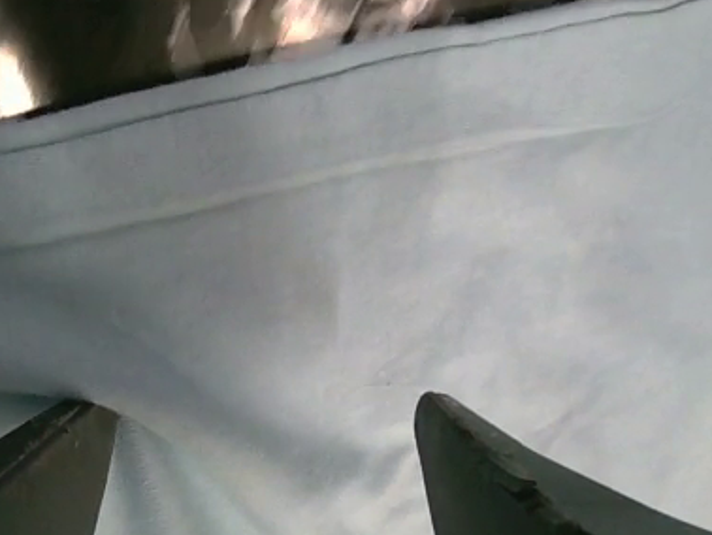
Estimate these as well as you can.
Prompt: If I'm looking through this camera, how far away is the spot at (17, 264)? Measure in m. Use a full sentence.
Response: Seen from the camera, the spot at (17, 264) lies at a depth of 0.126 m.

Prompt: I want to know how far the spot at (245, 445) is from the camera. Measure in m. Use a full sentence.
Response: Relative to the camera, the spot at (245, 445) sits at a depth of 0.173 m.

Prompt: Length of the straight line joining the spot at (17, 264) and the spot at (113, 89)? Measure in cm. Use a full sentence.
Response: The spot at (17, 264) and the spot at (113, 89) are 3.6 cm apart.

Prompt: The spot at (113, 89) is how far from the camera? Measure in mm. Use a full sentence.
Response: In this image, the depth of the spot at (113, 89) is roughly 124 mm.

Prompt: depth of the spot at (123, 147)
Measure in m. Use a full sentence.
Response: The distance from the camera to the spot at (123, 147) is 0.130 m.

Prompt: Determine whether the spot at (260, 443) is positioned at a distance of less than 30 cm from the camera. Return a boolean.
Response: True

